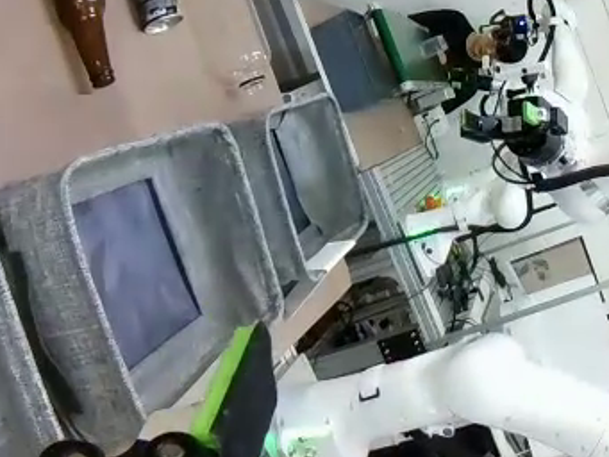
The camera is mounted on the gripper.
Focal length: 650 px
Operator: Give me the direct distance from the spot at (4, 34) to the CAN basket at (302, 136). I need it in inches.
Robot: A straight line from the spot at (4, 34) to the CAN basket at (302, 136) would be 21.6 in long.
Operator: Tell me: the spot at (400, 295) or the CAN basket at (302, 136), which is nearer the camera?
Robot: From the camera's viewpoint, the closer of the spot at (400, 295) and the CAN basket at (302, 136) is the CAN basket at (302, 136).
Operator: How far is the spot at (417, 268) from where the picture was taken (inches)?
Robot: Measured from the camera, the spot at (417, 268) is 80.9 in away.
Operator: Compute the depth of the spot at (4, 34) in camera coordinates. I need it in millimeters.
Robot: The range from the camera to the spot at (4, 34) is 558 mm.
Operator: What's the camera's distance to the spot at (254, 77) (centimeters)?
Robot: The camera sees the spot at (254, 77) at a depth of 102.9 cm.
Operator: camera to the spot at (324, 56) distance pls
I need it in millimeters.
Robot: Measured from the camera, the spot at (324, 56) is 2007 mm away.
